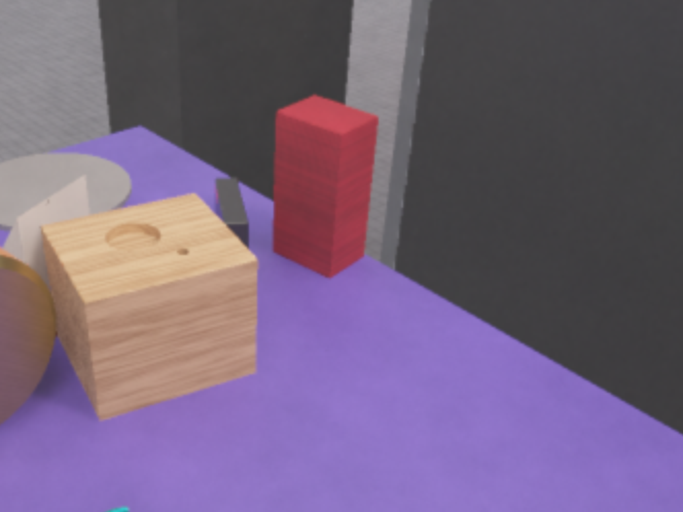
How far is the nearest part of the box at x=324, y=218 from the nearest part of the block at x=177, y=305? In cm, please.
6.1 cm.

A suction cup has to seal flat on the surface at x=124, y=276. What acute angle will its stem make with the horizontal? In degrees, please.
90 deg.

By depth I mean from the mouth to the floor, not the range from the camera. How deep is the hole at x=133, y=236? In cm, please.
0.5 cm.

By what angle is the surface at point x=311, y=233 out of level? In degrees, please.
90 deg.

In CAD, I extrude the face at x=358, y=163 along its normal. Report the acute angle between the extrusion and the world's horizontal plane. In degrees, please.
0 deg.

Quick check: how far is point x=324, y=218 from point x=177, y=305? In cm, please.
12.1 cm.

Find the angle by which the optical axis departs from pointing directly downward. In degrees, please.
59 deg.

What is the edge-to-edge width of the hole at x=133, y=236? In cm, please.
2.4 cm.

